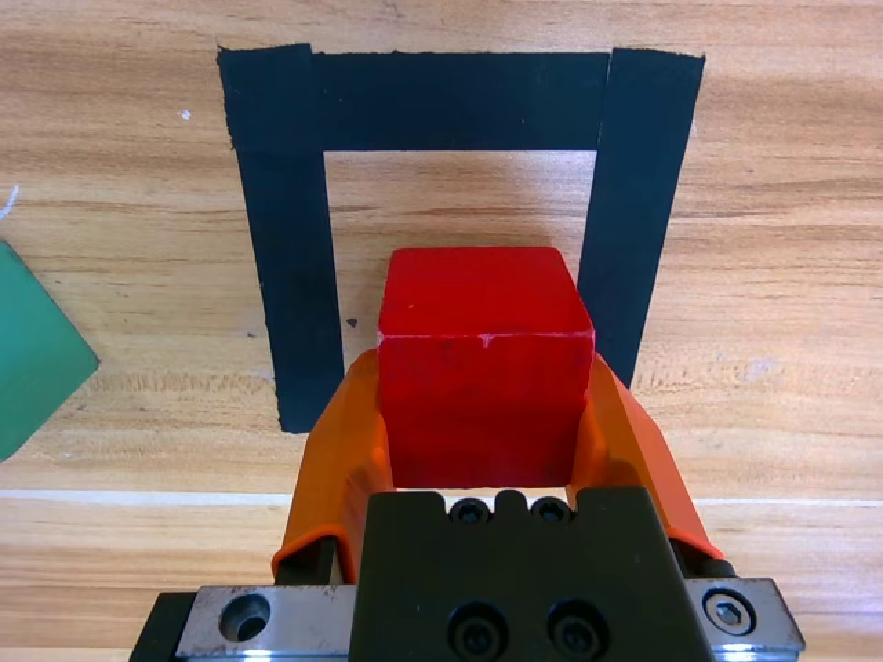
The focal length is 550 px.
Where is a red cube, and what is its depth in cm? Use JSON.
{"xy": [486, 337], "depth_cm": 10.0}
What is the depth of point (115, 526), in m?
0.187
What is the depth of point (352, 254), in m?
0.136
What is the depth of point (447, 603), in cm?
6.4
